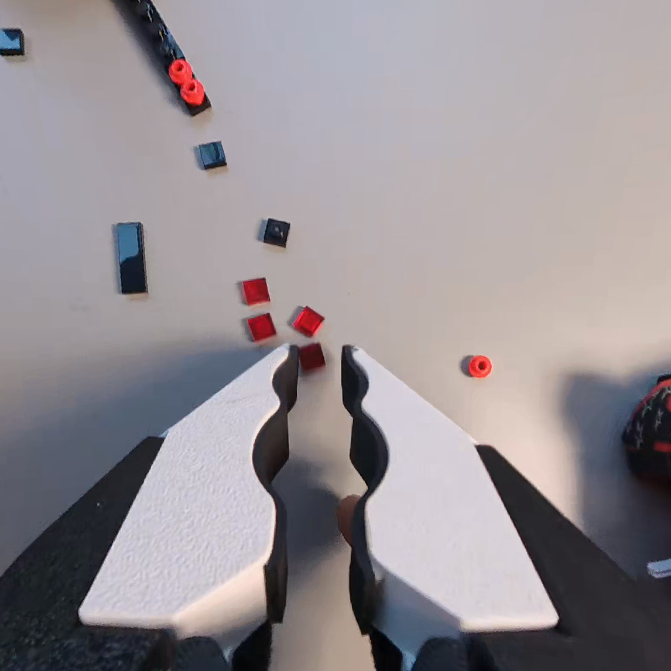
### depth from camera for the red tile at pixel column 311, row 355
16.0 cm

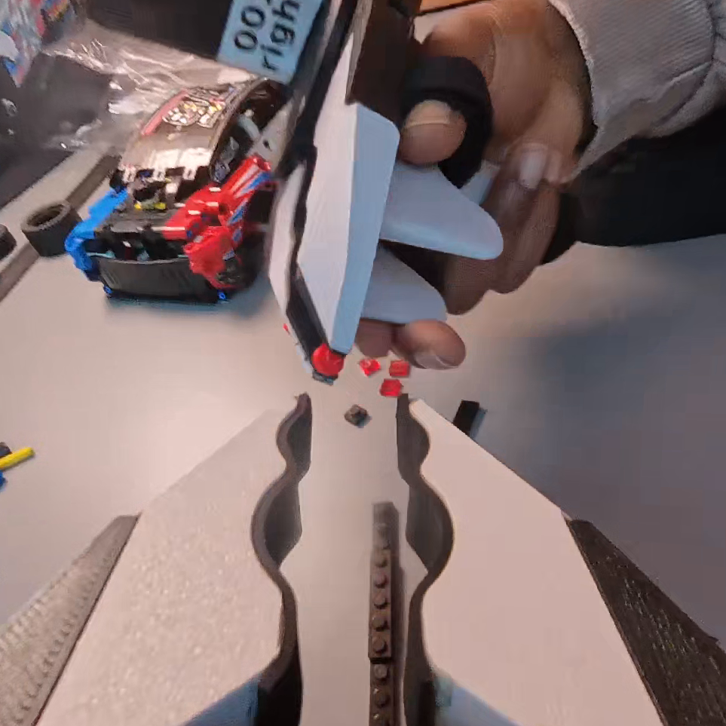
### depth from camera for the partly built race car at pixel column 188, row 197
38.7 cm

